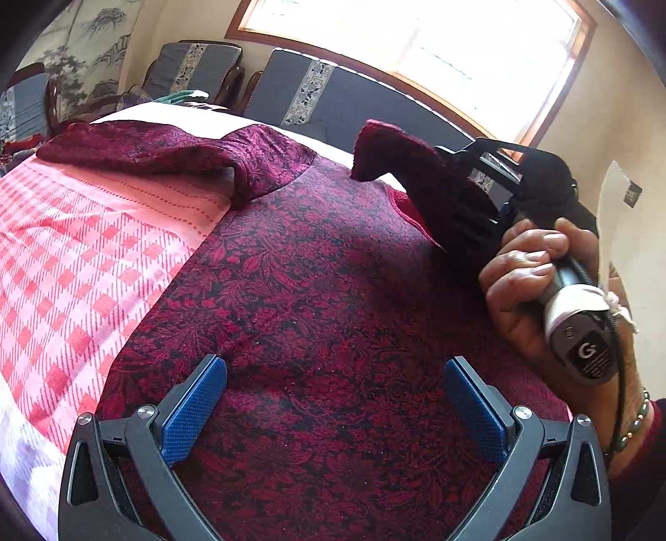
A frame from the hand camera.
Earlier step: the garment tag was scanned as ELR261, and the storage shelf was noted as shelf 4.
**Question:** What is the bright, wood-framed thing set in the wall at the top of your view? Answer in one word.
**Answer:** Window

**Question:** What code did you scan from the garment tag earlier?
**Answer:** The garment tag was scanned as ELR261.

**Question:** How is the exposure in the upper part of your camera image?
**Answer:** The daylight at the top is overexposed and washed out to white.

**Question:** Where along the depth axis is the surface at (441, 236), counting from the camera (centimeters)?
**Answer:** Roughly 23.6 centimeters.

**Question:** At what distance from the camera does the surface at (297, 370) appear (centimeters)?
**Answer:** Roughly 12.9 centimeters.

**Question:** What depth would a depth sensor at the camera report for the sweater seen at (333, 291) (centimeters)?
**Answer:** Roughly 17.8 centimeters.

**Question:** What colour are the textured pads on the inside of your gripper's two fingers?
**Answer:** Blue

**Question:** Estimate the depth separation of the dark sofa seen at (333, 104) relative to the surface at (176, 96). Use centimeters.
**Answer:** Roughly 31.8 centimeters.

